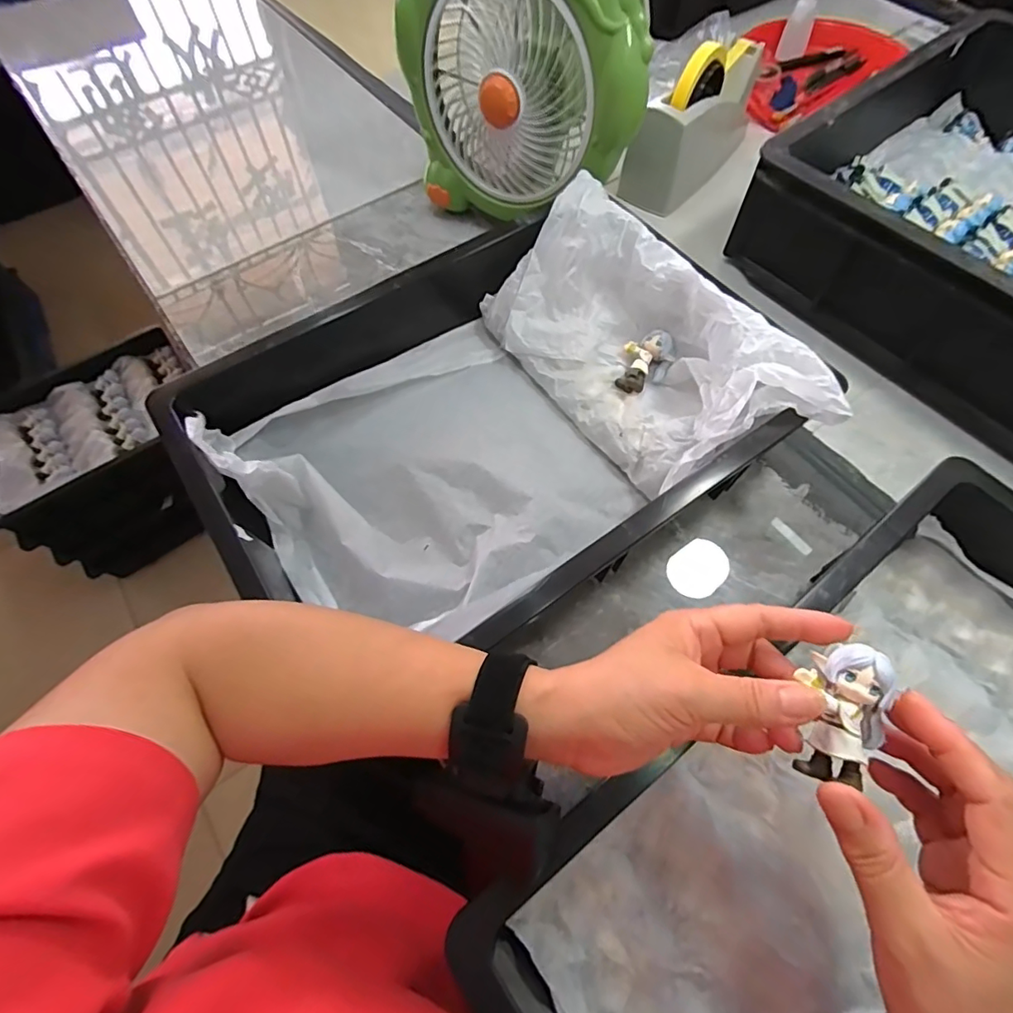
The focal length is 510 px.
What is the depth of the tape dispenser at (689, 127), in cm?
62.1
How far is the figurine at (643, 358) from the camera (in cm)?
46.7
